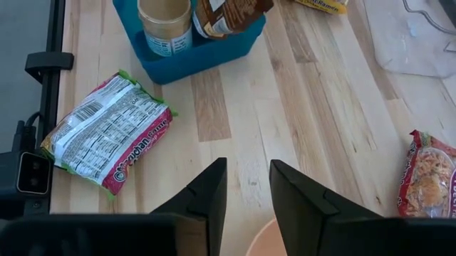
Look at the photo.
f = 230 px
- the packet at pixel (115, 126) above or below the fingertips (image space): above
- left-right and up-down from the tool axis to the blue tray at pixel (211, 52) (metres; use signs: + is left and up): 0.035, 0.042
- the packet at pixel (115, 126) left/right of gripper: left
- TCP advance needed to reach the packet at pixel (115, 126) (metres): 0.155
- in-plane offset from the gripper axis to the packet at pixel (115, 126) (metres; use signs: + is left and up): 0.142, -0.036
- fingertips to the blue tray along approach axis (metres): 0.245
